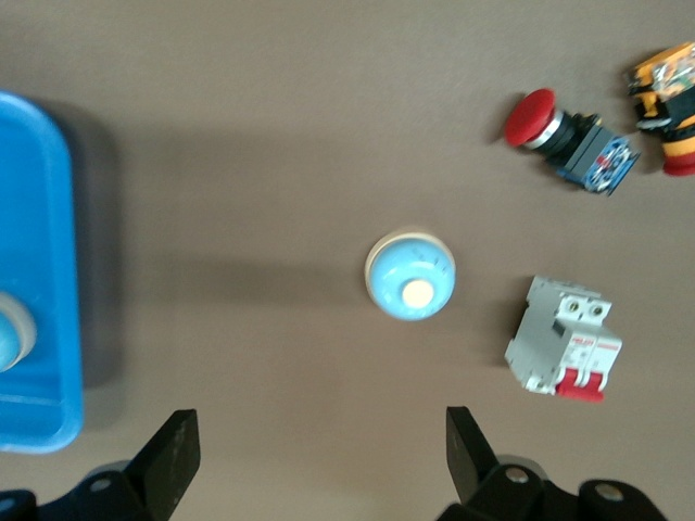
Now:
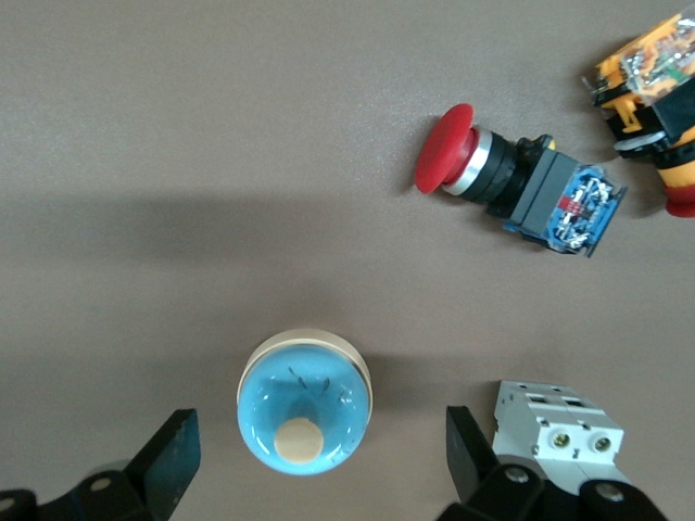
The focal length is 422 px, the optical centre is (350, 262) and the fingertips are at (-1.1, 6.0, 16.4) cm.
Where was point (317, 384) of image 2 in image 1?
[430, 261]
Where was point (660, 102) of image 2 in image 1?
[671, 100]
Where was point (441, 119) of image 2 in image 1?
[529, 96]
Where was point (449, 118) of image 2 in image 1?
[537, 97]
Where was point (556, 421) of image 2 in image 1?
[572, 296]
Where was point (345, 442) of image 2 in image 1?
[443, 298]
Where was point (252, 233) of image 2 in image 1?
[388, 162]
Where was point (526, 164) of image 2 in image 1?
[580, 132]
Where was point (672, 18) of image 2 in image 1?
[689, 45]
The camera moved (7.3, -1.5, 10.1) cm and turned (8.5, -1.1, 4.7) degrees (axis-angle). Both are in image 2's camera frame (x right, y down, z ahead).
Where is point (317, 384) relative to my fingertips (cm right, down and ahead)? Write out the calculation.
Same point in image 1: (430, 261)
Lens distortion: small
Corrected for the turn = (430, 261) rotated by (-8.5, 1.1, -4.7) degrees = (441, 317)
Parallax in x = 441 - 317 = 124 px
Pixels from centre = 441 - 350 = 91 px
Depth = (focal length · move right - pixels from centre · move ahead) / parallax = (422 · 7.3 - 91 · 10.1) / 124 = (3080.6 - 919.1) / 124 = 2161.5 / 124 = 17.4 cm
Right of the camera = (x - centre x) · depth / focal length = (317 - 350) · 17.4 / 422 = -1.4 cm
Down from the camera = (y - centre y) · depth / focal length = (384 - 262) · 17.4 / 422 = 5.0 cm
From the fingertips = (right, down, depth) - fingertips = (-1.4, 5.0, 17.4) - (-1.1, 6.0, 16.4) = (-0.3, -1.0, 1.0) cm
Between the fingers? maybe
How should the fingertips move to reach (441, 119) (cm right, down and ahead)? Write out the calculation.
Same point in image 1: (529, 96)
Lens distortion: small
Corrected for the turn = (529, 96) rotated by (-8.5, 1.1, -4.7) degrees = (519, 150)
Parallax in x = 519 - 441 = 78 px
Pixels from centre = 519 - 350 = 169 px
Depth = (focal length · move right - pixels from centre · move ahead) / parallax = (422 · 7.3 - 169 · 10.1) / 78 = (3080.6 - 1706.9) / 78 = 1373.7 / 78 = 17.6 cm
Right of the camera = (x - centre x) · depth / focal length = (441 - 350) · 17.6 / 422 = 3.8 cm
Down from the camera = (y - centre y) · depth / focal length = (119 - 262) · 17.6 / 422 = -6.0 cm
From the fingertips = (right, down, depth) - fingertips = (3.8, -6.0, 17.6) - (-1.1, 6.0, 16.4) = (4.9, -12.0, 1.2) cm
Between the fingers? no
